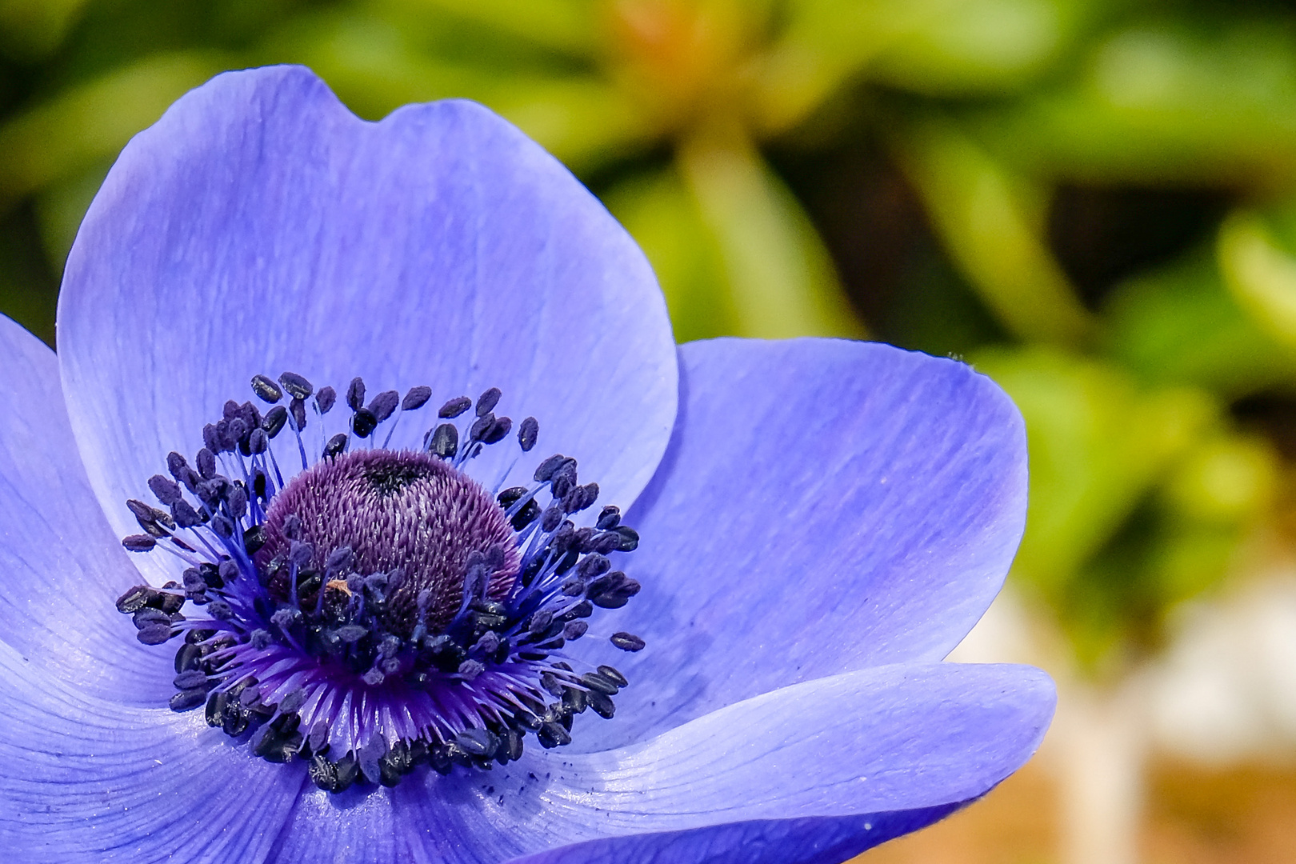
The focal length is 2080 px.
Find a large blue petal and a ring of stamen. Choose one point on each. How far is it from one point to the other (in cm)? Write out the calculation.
Large blue petal: pixel (354, 280), depth ≈ 10.9 cm
Ring of stamen: pixel (378, 587), depth ≈ 9.9 cm
Gap in the image plane ≈ 1.6 cm
Depth gap = 10.9 - 9.9 = 1.0 cm
Distance = √(gap in the image plane² + depth gap²) = √(1.6² + 1.0²) = 1.9 cm
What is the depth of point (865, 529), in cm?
10.3
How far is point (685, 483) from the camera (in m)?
0.108
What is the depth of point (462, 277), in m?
0.111
